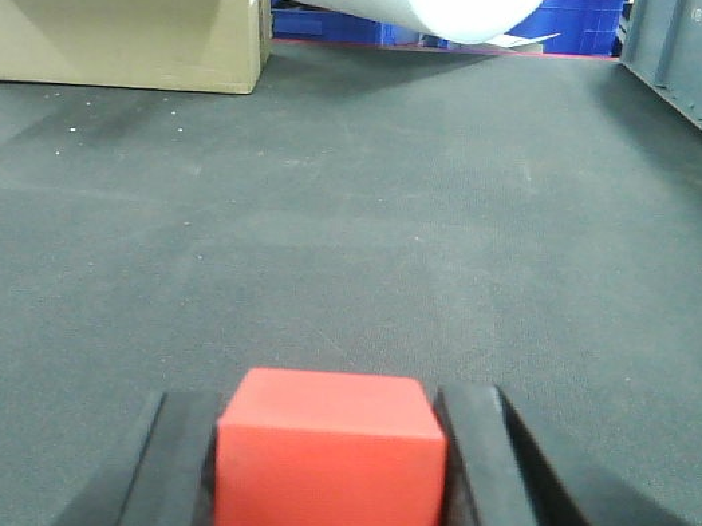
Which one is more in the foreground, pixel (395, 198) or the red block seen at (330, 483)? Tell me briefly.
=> The closer one is the red block seen at (330, 483).
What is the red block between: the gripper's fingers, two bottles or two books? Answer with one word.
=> Fingers
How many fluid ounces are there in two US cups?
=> There are 16 US fluid ounces in two US cups.
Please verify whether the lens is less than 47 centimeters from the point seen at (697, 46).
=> No.
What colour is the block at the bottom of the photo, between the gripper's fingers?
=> The block is red.
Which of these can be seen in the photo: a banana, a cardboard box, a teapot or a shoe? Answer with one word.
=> Box
